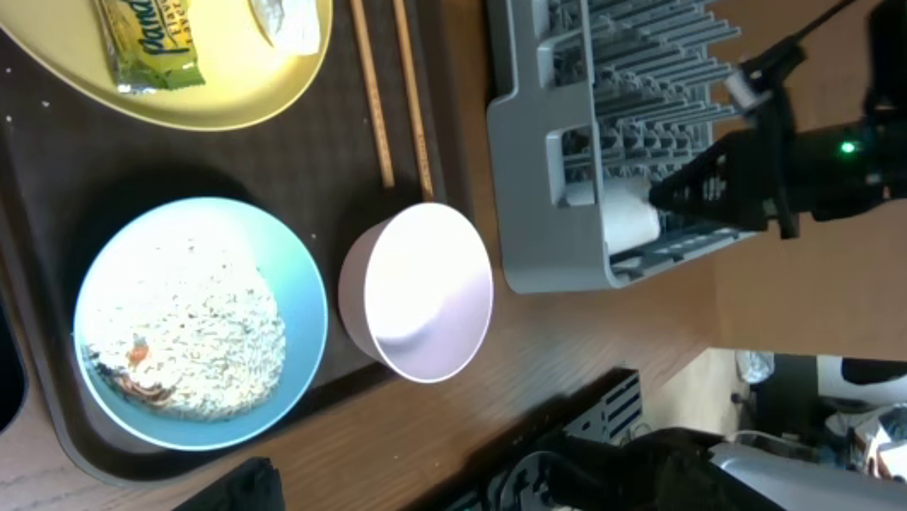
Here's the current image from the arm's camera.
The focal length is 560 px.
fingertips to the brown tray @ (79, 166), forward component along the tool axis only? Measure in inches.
Roughly 7.3 inches.
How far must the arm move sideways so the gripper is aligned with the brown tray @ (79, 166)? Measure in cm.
Approximately 18.2 centimetres left.
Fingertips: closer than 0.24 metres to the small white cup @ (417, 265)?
Nope.
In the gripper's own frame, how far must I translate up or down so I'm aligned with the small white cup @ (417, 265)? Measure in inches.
It's 3.7 inches down.
